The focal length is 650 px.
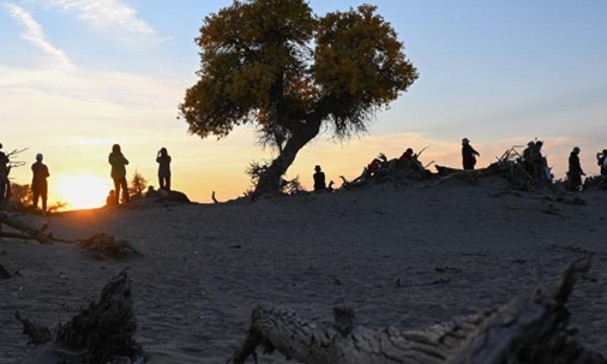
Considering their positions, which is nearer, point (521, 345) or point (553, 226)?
point (521, 345)

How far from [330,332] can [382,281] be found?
6.97 meters

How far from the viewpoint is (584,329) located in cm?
633

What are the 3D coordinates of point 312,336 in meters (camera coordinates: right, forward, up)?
(0.05, 3.23, -0.78)

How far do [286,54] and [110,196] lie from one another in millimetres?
8666

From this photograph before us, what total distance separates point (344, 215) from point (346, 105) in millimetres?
9063

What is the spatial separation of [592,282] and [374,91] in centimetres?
1870

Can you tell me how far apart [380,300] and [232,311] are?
1949 millimetres

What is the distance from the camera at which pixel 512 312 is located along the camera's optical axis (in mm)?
2059

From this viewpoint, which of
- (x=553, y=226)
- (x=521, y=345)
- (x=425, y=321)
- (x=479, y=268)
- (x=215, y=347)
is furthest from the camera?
(x=553, y=226)

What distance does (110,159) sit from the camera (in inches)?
824

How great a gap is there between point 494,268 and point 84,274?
6.44 meters

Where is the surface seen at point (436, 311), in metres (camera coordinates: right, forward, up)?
(1.54, 7.52, -1.50)

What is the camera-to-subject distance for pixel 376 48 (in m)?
26.6

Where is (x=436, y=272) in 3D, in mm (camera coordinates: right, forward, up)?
(2126, 10448, -1447)

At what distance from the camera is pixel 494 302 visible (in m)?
7.89

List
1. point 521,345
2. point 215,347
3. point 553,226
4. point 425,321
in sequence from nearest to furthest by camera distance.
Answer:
point 521,345 → point 215,347 → point 425,321 → point 553,226

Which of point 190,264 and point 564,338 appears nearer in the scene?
point 564,338

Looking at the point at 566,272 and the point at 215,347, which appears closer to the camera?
the point at 566,272

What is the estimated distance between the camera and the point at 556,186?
72.4ft

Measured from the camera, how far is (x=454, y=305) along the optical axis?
7.71 m

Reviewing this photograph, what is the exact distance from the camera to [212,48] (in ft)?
85.6

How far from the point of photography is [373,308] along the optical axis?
7886 mm
